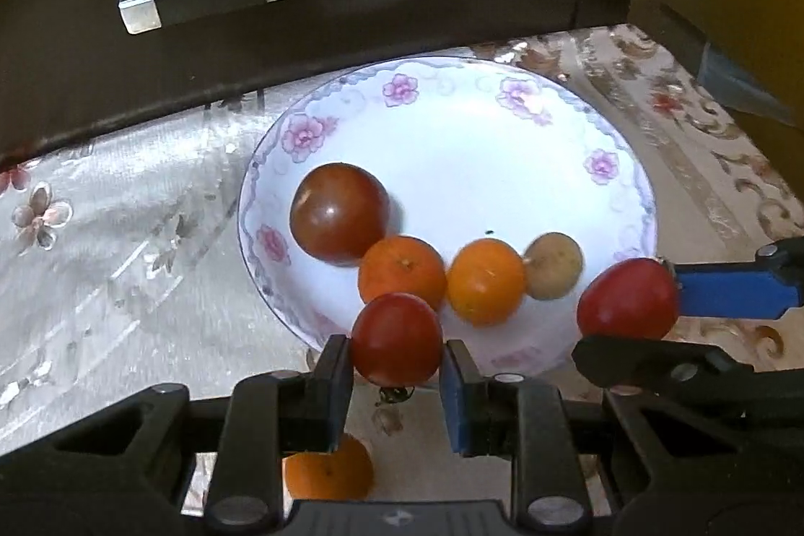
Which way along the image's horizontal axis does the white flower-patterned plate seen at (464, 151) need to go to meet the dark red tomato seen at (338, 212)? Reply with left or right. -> left
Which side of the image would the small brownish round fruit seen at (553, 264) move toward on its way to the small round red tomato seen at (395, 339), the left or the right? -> left
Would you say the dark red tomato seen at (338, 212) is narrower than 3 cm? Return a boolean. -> false
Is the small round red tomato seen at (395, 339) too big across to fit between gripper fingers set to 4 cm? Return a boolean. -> false
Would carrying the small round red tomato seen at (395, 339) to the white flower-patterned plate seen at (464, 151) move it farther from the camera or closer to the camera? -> farther
